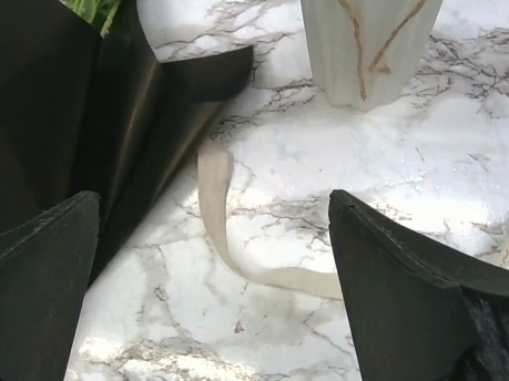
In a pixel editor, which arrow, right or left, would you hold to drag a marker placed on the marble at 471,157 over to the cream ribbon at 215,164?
Left
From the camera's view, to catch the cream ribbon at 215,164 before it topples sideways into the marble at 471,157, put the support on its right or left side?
Right
